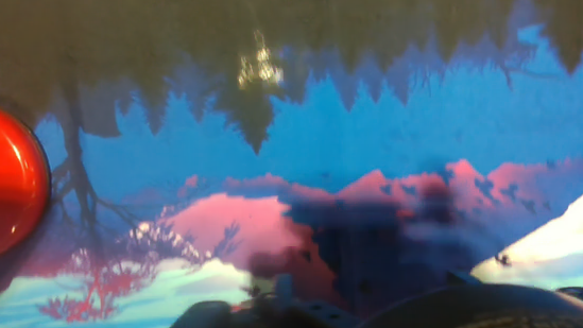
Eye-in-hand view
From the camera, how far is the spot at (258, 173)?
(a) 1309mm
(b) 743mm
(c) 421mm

c

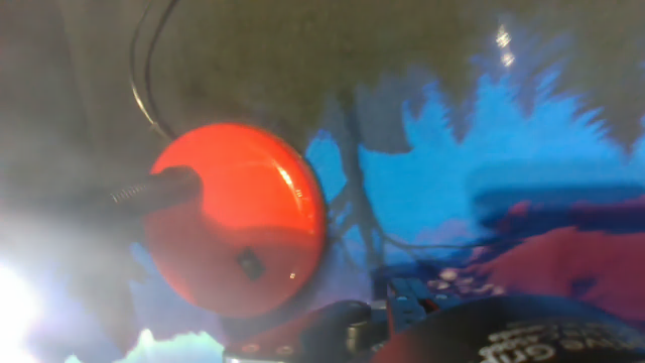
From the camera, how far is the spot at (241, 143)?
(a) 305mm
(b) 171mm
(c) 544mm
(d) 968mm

a

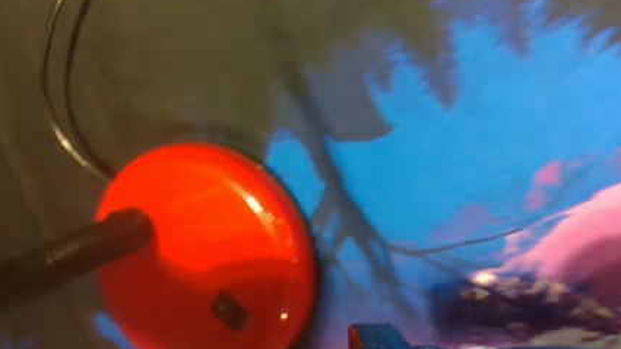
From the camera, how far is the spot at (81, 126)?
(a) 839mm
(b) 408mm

b

